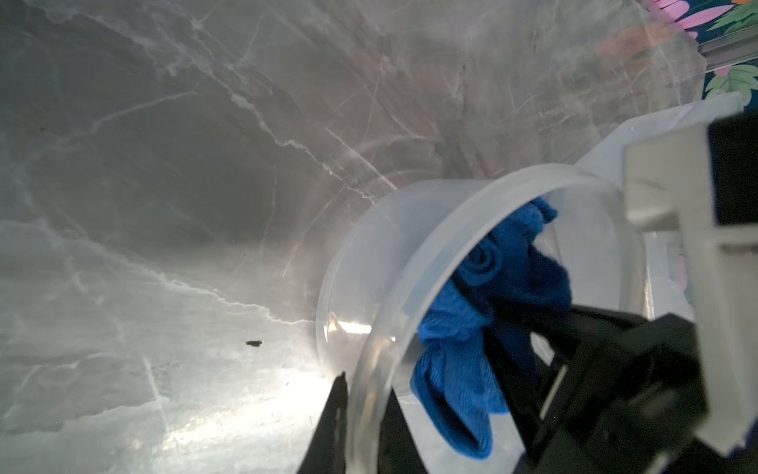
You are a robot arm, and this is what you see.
Right or left: which way to slide the gripper toward the crumpled blue cloth @ (462, 380)?
Answer: Right.
Checking: how far is the crumpled blue cloth @ (462, 380) from my camera right now, in inches?
Answer: Roughly 5.3 inches.
